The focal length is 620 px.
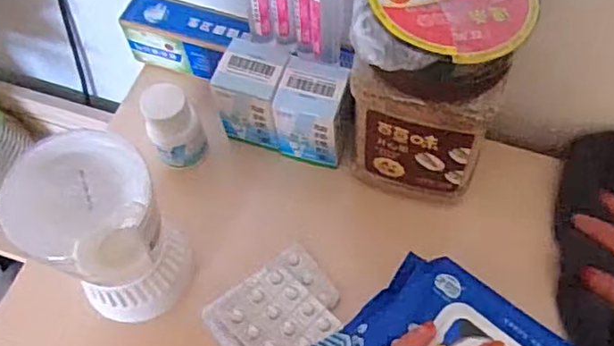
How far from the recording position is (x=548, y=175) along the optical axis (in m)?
0.452

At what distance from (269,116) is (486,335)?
204 mm

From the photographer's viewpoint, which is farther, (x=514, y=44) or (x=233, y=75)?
(x=233, y=75)

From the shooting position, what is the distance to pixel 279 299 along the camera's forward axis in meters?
0.427

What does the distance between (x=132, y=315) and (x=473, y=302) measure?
0.722ft

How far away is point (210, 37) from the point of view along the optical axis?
48.8cm

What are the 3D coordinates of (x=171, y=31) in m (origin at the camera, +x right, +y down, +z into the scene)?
(-0.102, -0.108, 0.485)

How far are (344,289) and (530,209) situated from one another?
0.166 metres

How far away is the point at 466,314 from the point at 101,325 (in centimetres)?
26.2

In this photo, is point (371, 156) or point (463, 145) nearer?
point (463, 145)

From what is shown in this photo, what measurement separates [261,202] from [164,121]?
117 millimetres

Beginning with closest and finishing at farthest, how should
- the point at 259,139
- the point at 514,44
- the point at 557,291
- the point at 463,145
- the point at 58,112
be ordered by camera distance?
the point at 514,44
the point at 463,145
the point at 557,291
the point at 259,139
the point at 58,112

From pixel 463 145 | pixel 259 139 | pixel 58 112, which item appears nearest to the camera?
pixel 463 145

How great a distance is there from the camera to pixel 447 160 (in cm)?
39.9

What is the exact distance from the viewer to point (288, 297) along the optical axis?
1.404 ft

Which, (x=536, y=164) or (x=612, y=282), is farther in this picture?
(x=536, y=164)

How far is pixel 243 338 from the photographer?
1.372 feet

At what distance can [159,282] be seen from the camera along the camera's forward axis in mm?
402

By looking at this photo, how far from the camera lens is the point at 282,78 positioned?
430 mm

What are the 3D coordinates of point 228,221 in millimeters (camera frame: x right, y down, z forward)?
(-63, 39, 507)

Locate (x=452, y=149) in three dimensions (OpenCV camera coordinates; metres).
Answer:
(0.093, -0.015, 0.389)

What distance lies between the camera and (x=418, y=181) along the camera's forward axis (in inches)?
17.22

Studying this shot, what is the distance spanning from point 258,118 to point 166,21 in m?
0.113
